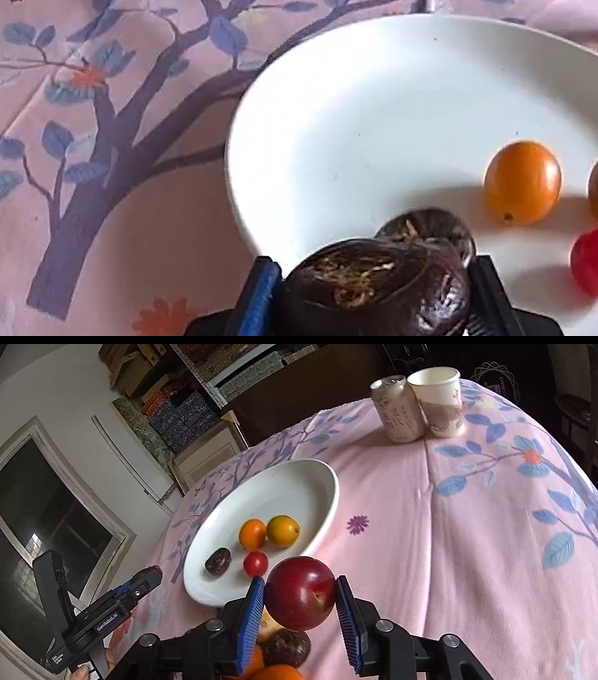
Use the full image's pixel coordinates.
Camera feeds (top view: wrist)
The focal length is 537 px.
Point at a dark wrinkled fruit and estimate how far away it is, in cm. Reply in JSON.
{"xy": [375, 313], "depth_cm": 9.8}
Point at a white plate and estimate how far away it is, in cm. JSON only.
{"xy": [380, 90], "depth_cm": 31.3}
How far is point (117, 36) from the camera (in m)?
0.359
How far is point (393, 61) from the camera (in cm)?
32.6
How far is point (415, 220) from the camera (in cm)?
21.4
